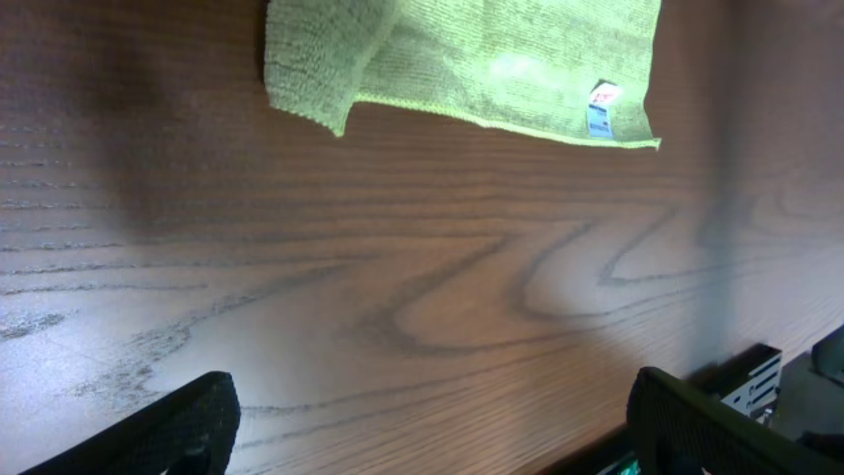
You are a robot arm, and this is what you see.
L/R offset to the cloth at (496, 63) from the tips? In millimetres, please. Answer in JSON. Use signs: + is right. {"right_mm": 38}
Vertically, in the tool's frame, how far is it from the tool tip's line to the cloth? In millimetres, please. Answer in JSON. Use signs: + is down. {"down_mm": -56}
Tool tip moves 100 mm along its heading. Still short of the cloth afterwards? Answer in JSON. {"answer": true}
